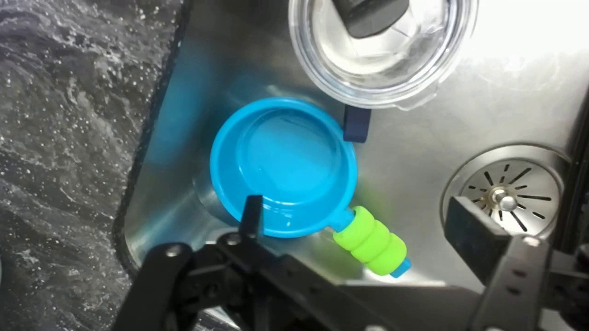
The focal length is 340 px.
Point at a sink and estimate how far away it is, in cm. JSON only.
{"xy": [404, 151], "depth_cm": 29.9}
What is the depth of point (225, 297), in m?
0.116
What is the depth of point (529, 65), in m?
0.260
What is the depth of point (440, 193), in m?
0.307
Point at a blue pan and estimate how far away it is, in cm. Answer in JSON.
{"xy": [282, 165], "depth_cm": 31.3}
